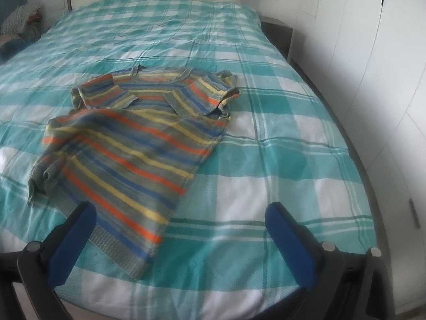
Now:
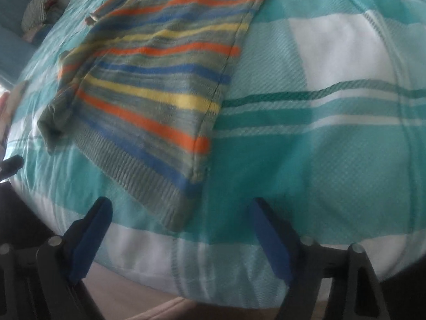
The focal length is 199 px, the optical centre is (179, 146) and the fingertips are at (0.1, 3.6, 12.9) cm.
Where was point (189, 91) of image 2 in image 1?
[154, 210]
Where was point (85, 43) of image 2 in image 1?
[76, 127]
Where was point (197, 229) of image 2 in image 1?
[149, 279]
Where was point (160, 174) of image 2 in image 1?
[130, 248]
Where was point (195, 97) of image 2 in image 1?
[157, 214]
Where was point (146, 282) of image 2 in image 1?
[105, 312]
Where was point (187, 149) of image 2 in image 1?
[149, 239]
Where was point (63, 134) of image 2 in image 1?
[45, 195]
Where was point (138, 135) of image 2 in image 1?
[117, 223]
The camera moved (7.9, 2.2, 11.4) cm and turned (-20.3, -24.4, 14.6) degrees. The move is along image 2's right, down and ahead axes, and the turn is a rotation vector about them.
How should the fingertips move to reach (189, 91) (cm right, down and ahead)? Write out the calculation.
Same point in image 1: (154, 210)
Lens distortion: small
With the camera's turn undone = (154, 210) rotated by (20.3, 24.4, -14.6) degrees = (248, 132)
Parallax in x = 248 - 189 = 59 px
Pixels from centre = 248 - 179 = 69 px
Depth = (focal length · move right - pixels from centre · move ahead) / parallax = (199 · 7.9 - 69 · 11.4) / 59 = (1572.1 - 786.6) / 59 = 785.5 / 59 = 13.3 cm
Right of the camera = (x - centre x) · depth / focal length = (189 - 179) · 13.3 / 199 = 0.7 cm
Down from the camera = (y - centre y) · depth / focal length = (91 - 146) · 13.3 / 199 = -3.7 cm
From the fingertips = (right, down, depth) - fingertips = (0.7, -3.7, 13.3) - (0.1, 3.6, 12.9) = (0.6, -7.3, 0.4) cm
If I closed now, would that point be between the fingertips? no
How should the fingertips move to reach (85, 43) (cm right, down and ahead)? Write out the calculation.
Same point in image 1: (76, 127)
Lens distortion: too large to triangulate
Estimated depth ≈ 24.0 cm
Right of the camera ≈ -13.7 cm
Down from the camera ≈ -15.0 cm
From the fingertips = (right, down, depth) - fingertips = (-13.7, -15.0, 24.0) - (0.1, 3.6, 12.9) = (-13.8, -18.6, 11.1) cm
If I closed now, would that point be between the fingertips? no
